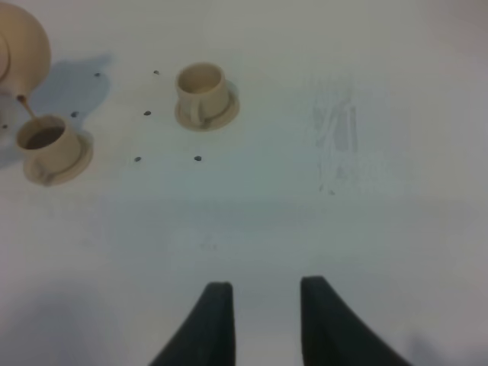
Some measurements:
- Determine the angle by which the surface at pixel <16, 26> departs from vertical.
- Approx. 36°.
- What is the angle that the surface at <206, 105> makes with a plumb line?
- Approx. 1°.
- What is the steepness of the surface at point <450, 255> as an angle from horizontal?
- Approx. 0°.
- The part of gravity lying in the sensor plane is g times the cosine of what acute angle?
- Approx. 51°.
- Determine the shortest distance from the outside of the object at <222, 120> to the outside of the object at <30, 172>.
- Approx. 3.7 in.
